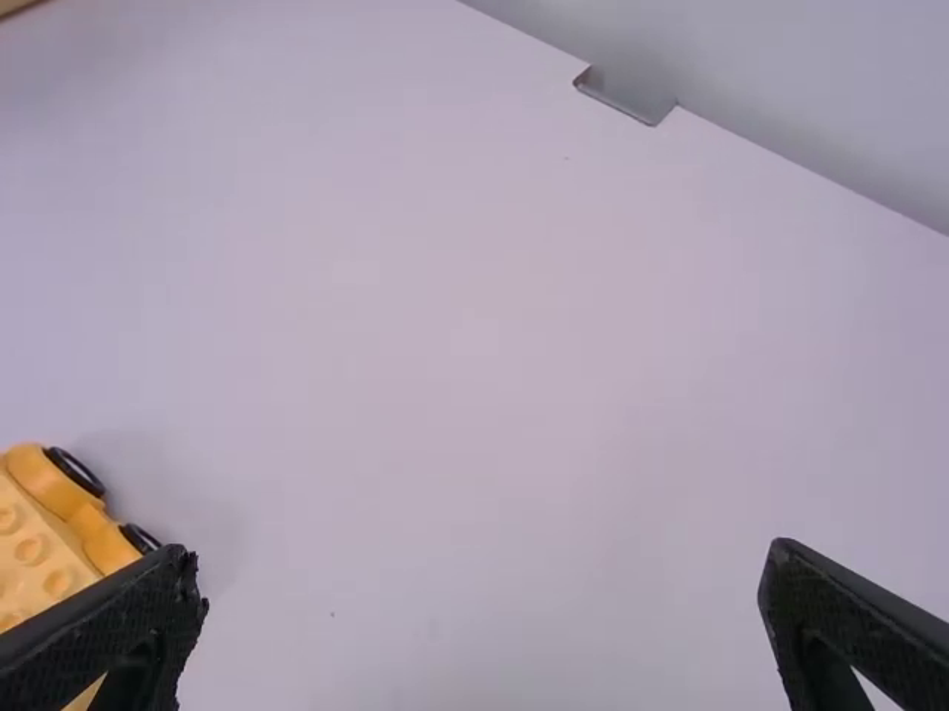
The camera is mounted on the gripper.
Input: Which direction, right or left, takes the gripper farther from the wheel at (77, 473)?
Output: right
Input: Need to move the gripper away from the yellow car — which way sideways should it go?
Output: right
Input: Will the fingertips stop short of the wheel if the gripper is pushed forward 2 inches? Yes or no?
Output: yes
